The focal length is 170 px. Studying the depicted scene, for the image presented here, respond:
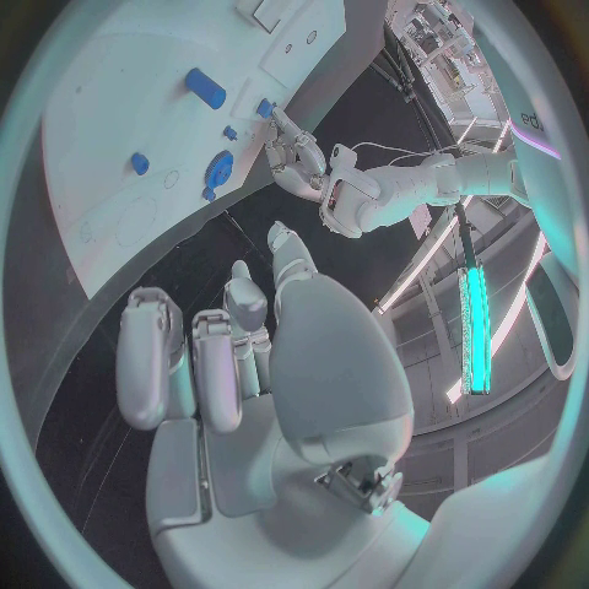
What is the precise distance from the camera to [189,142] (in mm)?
154

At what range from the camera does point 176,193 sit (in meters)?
0.199

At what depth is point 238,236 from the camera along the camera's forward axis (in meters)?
1.166

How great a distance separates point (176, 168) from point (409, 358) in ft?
10.433

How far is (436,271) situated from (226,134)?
11.633ft

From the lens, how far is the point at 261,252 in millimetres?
1172

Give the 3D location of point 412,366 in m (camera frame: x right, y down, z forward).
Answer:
(2.034, 0.946, 2.193)

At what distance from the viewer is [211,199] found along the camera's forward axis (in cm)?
27.0

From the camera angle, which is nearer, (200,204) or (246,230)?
(200,204)

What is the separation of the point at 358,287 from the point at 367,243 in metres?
0.266

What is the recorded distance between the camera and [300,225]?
3.541 ft

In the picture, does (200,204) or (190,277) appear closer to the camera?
(200,204)

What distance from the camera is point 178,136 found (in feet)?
0.431

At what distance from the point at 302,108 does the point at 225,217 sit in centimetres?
94.3

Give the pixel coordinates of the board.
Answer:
[123, 232]

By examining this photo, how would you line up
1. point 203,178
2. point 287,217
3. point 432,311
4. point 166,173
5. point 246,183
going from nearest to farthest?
1. point 166,173
2. point 203,178
3. point 246,183
4. point 287,217
5. point 432,311

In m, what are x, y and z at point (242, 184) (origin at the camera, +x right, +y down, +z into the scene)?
(-0.132, -0.251, 0.430)

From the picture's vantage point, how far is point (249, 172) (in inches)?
16.21
